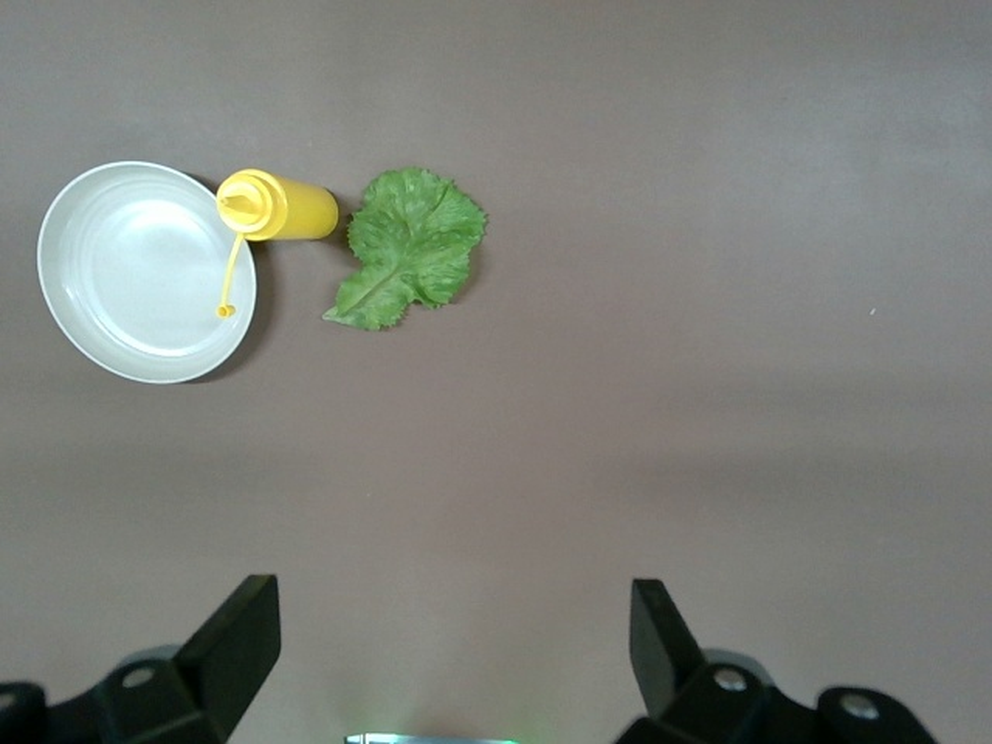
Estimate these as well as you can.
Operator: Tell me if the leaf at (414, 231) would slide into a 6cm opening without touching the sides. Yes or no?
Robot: no
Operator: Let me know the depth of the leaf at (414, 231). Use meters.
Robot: 0.532m
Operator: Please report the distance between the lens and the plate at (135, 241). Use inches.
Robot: 21.6in
